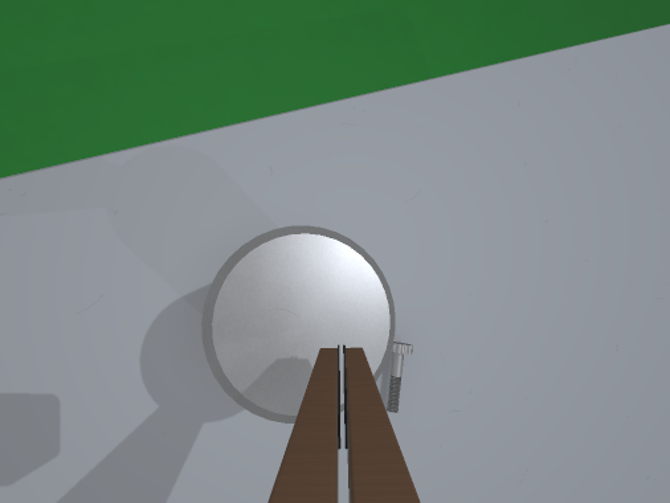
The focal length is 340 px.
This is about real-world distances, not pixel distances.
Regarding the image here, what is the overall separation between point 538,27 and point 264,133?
4.491 feet

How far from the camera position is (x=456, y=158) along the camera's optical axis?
0.917 feet

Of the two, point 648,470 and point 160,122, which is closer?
point 648,470

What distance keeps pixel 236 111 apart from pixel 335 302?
881 millimetres

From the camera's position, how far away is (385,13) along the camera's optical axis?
1.03 m

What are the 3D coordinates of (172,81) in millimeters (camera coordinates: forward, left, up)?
(852, 408, 426)

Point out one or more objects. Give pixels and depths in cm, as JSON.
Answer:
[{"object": "can", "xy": [293, 315], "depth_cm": 12.4}, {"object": "bolt", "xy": [396, 373], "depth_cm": 23.1}]

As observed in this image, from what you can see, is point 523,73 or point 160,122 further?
point 160,122

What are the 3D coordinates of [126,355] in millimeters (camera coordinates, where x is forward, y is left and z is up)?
(207, 127, -63)

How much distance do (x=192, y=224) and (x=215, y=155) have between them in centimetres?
5.0

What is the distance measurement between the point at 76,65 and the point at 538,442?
111.1 centimetres

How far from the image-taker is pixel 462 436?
0.25 meters

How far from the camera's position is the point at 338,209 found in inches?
9.84

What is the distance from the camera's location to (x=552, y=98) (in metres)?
0.31

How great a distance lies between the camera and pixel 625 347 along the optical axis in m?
0.30

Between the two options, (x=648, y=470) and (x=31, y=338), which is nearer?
(x=31, y=338)

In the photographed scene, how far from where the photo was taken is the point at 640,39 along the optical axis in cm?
35.0

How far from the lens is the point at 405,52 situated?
102.5cm
